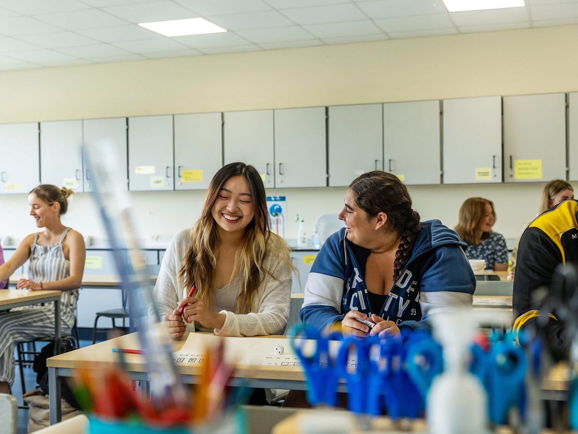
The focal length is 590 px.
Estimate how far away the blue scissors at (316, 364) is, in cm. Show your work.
Opposite edges: (316, 327), (311, 404)
Real size across the view ≈ 10.0 cm
Size in the image = sqrt((316 - 311)^2 + (404 - 327)^2) = 77 px
Distance from the camera = focal length * real size / size in the image = 590 * 10.0 / 77 = 76.6 cm
